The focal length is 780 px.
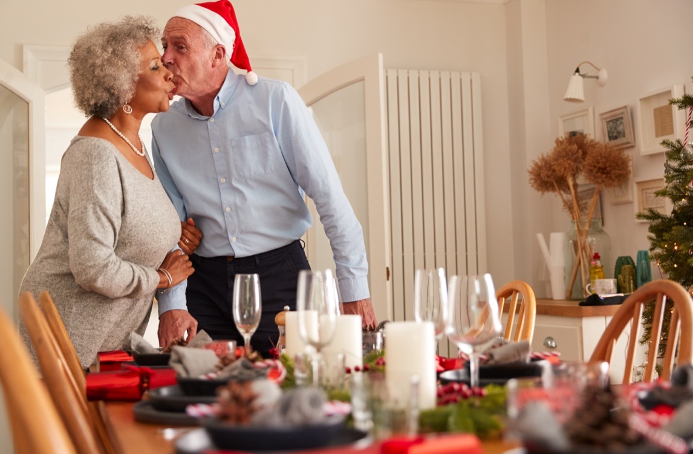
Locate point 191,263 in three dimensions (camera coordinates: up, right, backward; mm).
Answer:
(-114, -487, -2454)

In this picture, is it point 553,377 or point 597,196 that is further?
point 597,196

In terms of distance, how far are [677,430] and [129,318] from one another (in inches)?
67.5

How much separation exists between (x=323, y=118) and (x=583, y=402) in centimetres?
351

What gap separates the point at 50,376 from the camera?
1.12 m

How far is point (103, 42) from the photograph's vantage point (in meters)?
2.29

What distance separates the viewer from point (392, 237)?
463cm

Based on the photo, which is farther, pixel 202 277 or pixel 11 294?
pixel 11 294

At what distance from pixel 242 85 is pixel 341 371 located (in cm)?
160

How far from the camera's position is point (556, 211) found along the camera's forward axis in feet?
15.4

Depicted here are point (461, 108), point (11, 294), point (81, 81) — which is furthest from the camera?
point (461, 108)

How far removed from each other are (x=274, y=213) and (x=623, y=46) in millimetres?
2447

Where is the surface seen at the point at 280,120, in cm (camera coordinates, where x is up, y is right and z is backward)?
(35, -21, -255)

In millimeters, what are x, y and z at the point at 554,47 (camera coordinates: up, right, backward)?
(1080, 1253, -4712)

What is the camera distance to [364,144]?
3.98 metres

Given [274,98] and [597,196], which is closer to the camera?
[274,98]

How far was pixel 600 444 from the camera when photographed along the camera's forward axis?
0.72 metres

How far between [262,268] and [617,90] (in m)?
2.48

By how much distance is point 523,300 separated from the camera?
2.16m

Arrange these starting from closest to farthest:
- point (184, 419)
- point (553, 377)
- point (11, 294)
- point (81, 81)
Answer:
point (553, 377), point (184, 419), point (81, 81), point (11, 294)

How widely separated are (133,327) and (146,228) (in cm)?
29

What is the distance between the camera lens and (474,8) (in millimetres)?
4894

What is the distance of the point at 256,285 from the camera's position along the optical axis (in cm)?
145
